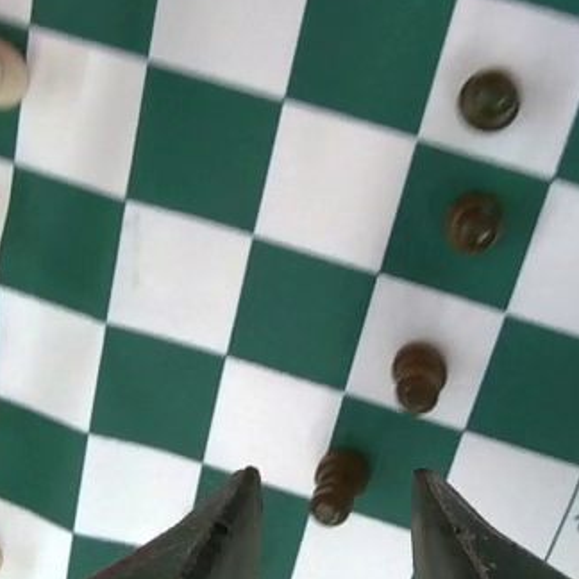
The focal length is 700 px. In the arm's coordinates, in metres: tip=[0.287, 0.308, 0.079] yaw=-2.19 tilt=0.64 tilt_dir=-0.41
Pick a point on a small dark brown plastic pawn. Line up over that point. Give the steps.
Small dark brown plastic pawn: pixel (344, 469)
Where the gripper would land: (369, 407)
Gap right in the image ≈ -0.006 m
Gap up in the image ≈ -0.017 m
Image right, in the arm's axes = (cos(yaw), sin(yaw)) = (cos(-2.19), sin(-2.19)) = (-0.580, -0.814)
Image up, in the arm's axes = (-sin(yaw), cos(yaw)) = (0.814, -0.580)
Move = gap right × image right + gap up × image up = -0.006 × (-0.580, -0.814) + (-0.017) × (0.814, -0.580) = (-0.010, 0.015) m
Target = tip + move = (0.287, 0.308) + (-0.010, 0.015) = (0.277, 0.323) m
Distance to move = √((-0.010)² + 0.015²) = 0.018 m
Lined up before moving (within 0.02 m)? 0.018 < 0.02, so yes
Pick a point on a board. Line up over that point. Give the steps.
Board: pixel (193, 272)
Where the gripper would land: (369, 407)
Gap right in the image ≈ -0.052 m
Gap up in the image ≈ 0.038 m
Image right, in the arm's axes = (cos(yaw), sin(yaw)) = (cos(-2.19), sin(-2.19)) = (-0.580, -0.814)
Image up, in the arm's axes = (-sin(yaw), cos(yaw)) = (0.814, -0.580)
Move = gap right × image right + gap up × image up = -0.052 × (-0.580, -0.814) + 0.038 × (0.814, -0.580) = (0.061, 0.020) m
Target = tip + move = (0.287, 0.308) + (0.061, 0.020) = (0.348, 0.328) m
Distance to move = √(0.061² + 0.020²) = 0.064 m
Lined up before moving (within 0.02 m)? 0.064 ≥ 0.02, so no
